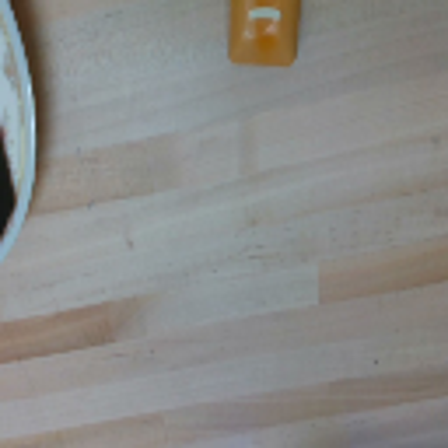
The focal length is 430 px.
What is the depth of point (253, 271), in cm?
36.8
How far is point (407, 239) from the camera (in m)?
0.357
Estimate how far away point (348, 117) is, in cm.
32.4
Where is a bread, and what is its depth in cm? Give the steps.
Pixel: (264, 29)
Edges: (229, 33), (295, 33)
Span in pixels = 295 - 229 = 66 px
Actual span: about 4.4 cm
Depth = focal length * actual span / span in pixels = 430 * 4.4 / 66 = 28.7 cm
